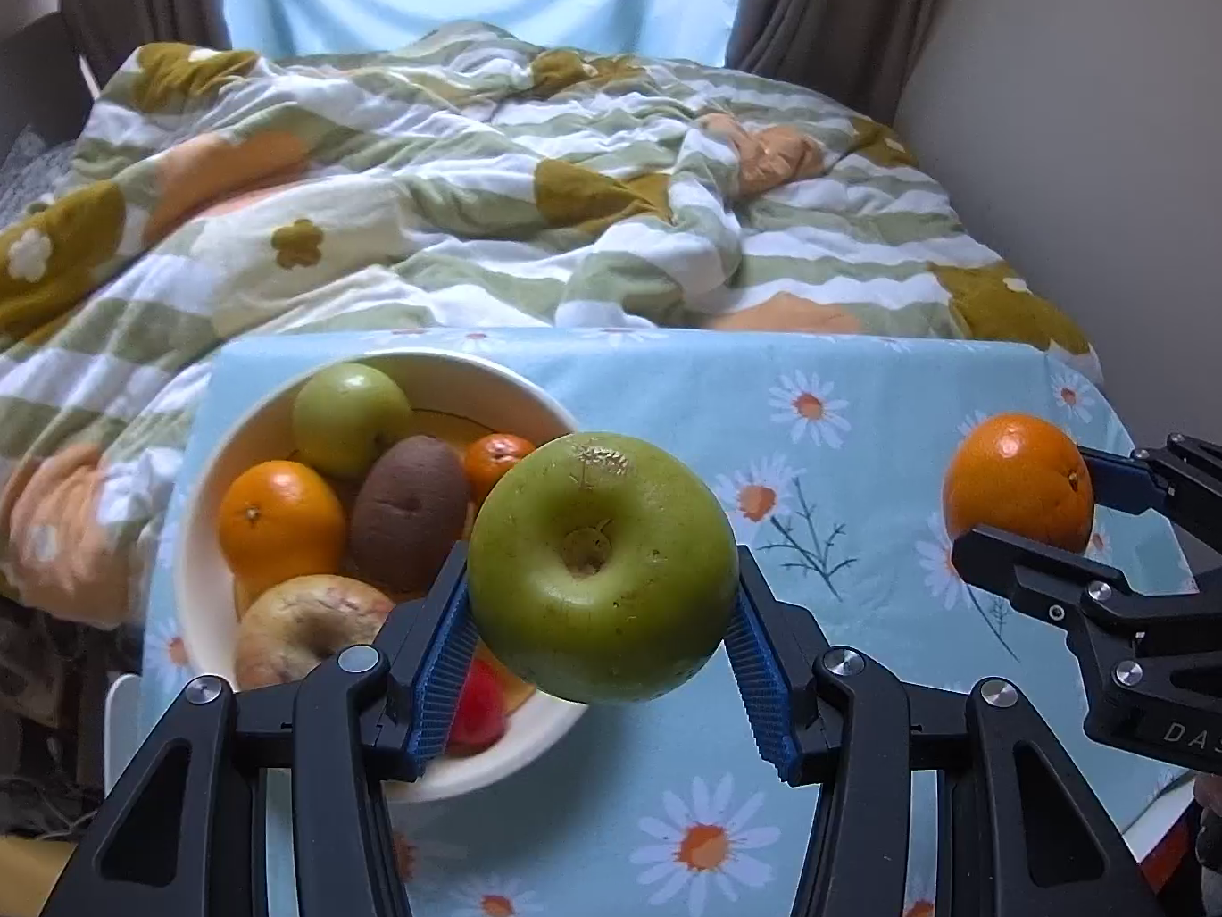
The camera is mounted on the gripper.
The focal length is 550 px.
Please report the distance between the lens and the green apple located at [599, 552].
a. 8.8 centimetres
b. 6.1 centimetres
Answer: a. 8.8 centimetres
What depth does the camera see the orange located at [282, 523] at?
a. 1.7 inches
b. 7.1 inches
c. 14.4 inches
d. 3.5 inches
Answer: b. 7.1 inches
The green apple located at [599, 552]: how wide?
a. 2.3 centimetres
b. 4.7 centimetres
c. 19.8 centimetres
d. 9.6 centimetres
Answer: b. 4.7 centimetres
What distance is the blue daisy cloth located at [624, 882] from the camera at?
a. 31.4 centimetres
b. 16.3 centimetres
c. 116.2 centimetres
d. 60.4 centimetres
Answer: b. 16.3 centimetres
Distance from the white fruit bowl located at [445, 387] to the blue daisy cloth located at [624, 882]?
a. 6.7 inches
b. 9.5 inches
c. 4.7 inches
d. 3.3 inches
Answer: b. 9.5 inches
